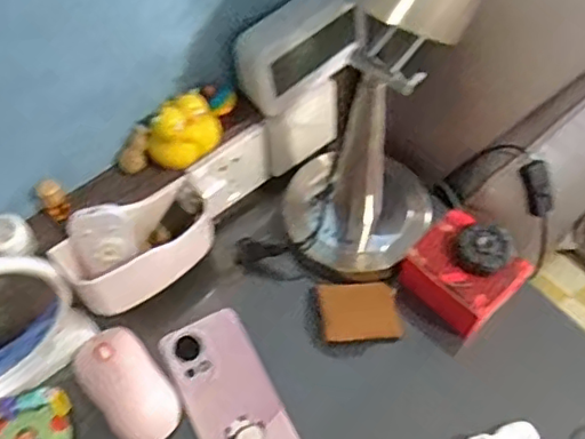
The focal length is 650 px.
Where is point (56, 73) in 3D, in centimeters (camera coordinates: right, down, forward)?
(-16.8, -10.4, 46.1)

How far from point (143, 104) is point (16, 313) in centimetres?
23.9

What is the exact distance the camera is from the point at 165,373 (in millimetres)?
601

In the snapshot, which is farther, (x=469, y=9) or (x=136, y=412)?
(x=136, y=412)

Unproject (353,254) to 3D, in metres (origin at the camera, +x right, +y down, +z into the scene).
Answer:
(0.062, 0.035, 0.663)

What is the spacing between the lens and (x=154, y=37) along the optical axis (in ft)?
1.705

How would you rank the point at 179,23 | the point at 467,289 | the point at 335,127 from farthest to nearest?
the point at 335,127 → the point at 467,289 → the point at 179,23

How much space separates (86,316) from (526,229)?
47.2 centimetres

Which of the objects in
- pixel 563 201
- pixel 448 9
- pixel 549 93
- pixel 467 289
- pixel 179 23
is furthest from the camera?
pixel 549 93

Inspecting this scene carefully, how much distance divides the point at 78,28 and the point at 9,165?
0.133m

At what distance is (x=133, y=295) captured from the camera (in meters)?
0.592

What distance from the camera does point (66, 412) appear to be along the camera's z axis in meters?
0.571

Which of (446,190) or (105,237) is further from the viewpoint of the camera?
(446,190)

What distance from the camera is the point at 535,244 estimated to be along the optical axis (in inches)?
28.54

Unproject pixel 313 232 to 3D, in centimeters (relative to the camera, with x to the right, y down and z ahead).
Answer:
(2.1, 1.3, 66.0)

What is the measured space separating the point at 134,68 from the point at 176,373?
27.6cm

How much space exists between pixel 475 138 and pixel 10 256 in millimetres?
926

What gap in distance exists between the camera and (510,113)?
47.82 inches

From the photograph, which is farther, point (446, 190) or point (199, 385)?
point (446, 190)

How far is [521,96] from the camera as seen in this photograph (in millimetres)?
1202

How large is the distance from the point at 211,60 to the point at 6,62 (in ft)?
0.660

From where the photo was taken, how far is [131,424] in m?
0.571

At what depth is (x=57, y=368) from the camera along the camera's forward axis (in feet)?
1.988
